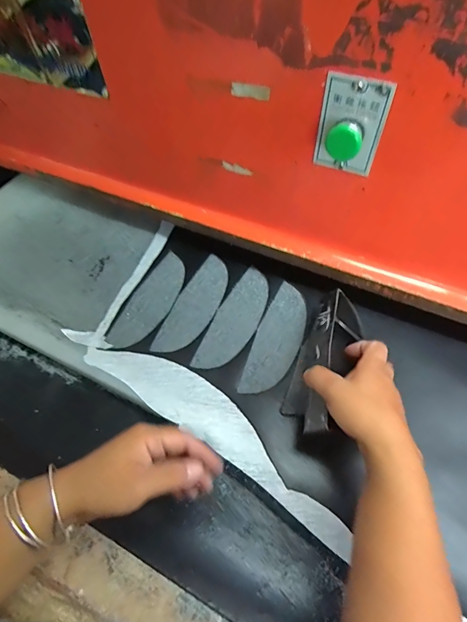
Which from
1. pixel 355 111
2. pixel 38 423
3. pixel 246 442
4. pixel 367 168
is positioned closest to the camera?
pixel 355 111

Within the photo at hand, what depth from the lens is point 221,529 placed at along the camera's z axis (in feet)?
1.34

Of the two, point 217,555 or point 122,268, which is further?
point 122,268

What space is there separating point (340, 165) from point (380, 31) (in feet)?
0.39

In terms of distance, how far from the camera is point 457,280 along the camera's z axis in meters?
0.44

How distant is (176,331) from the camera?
513 mm

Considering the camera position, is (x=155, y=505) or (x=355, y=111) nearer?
(x=355, y=111)

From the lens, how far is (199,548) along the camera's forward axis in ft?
1.30

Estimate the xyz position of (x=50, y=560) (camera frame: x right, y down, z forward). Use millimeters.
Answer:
(-189, 258, 380)

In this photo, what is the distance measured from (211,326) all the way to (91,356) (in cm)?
16.5

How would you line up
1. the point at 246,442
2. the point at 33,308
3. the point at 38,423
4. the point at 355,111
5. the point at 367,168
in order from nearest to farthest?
the point at 355,111 → the point at 367,168 → the point at 246,442 → the point at 38,423 → the point at 33,308

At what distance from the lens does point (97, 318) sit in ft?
1.70

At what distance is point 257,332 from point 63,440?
288 mm

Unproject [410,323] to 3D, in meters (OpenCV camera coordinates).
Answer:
(0.242, 0.016, 0.504)

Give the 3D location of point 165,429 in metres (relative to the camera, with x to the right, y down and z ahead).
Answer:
(-0.062, 0.108, 0.336)

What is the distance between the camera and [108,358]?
492 mm

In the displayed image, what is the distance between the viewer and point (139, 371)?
48.0cm

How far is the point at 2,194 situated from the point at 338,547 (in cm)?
71.4

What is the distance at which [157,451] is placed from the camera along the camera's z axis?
12.63 inches

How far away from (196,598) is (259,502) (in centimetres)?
11.1

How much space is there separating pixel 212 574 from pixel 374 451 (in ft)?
0.71

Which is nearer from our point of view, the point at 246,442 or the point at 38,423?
the point at 246,442

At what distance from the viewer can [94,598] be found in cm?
36.7
